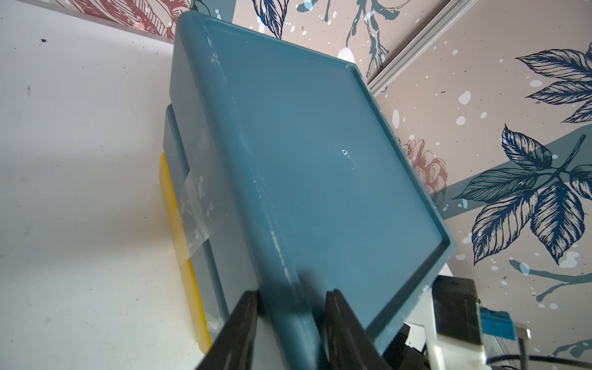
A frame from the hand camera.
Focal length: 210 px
Measure how far the box located at <308, 166> and the point at <453, 170> are from each other. Not visible? Then just say "n/a".
0.716 m
